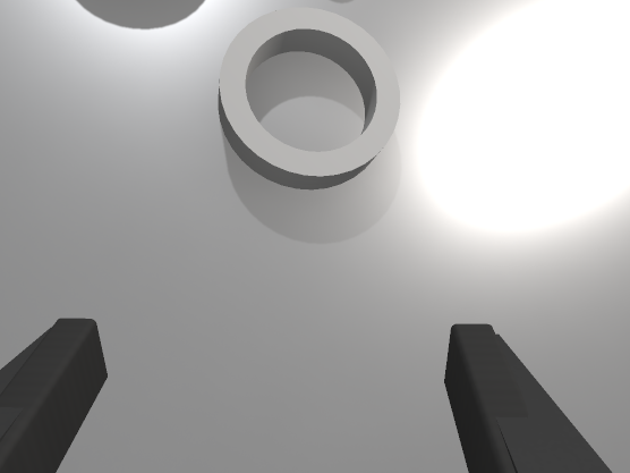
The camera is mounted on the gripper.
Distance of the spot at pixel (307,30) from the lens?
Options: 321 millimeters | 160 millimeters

321 millimeters

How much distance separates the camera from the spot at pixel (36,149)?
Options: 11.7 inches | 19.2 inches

11.7 inches

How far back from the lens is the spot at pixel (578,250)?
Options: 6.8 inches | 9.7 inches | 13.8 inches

13.8 inches

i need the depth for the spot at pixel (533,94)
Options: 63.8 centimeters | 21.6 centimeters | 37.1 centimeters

37.1 centimeters

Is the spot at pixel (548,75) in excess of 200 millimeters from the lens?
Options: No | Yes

Yes

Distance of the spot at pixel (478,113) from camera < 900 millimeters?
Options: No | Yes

Yes

